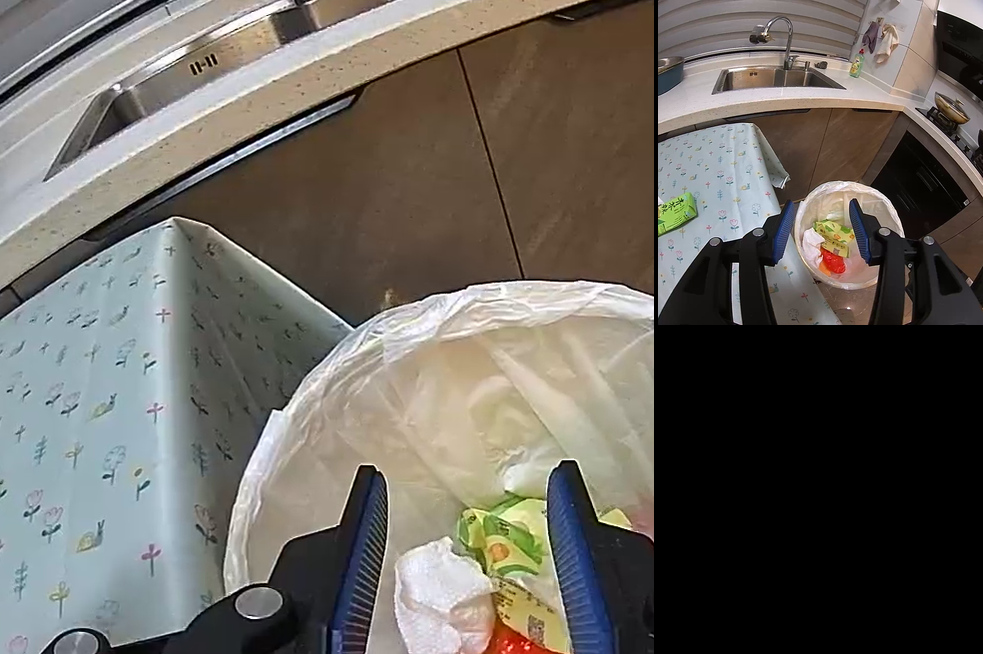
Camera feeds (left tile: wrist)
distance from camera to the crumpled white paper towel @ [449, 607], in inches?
Approx. 13.9 inches
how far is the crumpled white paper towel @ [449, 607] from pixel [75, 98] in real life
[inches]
Approx. 40.1 inches
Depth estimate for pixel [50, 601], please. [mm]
Approx. 271 millimetres
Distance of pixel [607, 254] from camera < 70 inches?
Yes
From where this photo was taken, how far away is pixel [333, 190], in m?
Approx. 0.612 metres
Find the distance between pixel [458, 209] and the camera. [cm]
Approx. 65.5 centimetres
